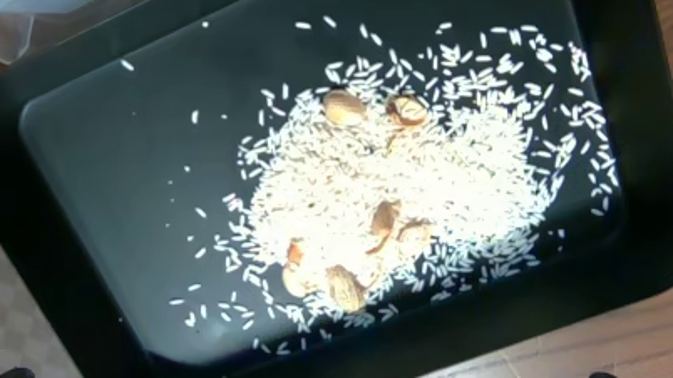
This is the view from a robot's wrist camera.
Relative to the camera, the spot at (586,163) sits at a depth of 25.5 cm.
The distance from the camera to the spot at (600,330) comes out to 28.1 cm.
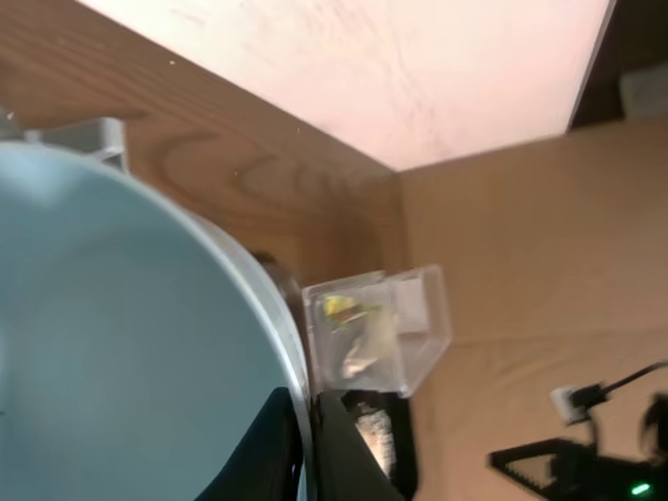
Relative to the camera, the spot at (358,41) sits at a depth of 42.7 cm.
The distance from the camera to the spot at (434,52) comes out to 48.2 cm.
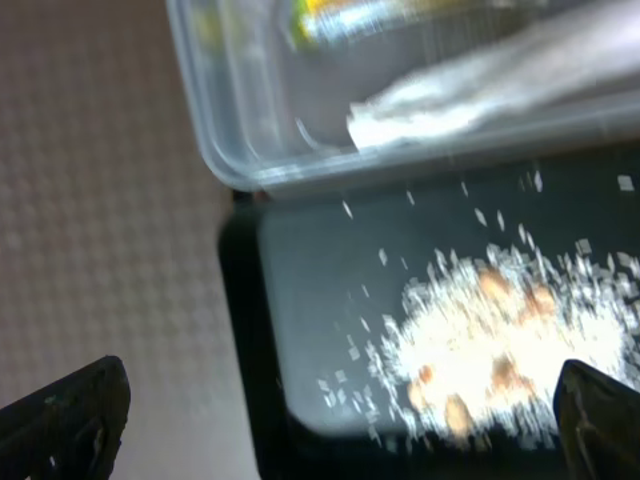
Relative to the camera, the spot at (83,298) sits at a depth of 32.3 cm.
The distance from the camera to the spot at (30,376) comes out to 34.4 cm.
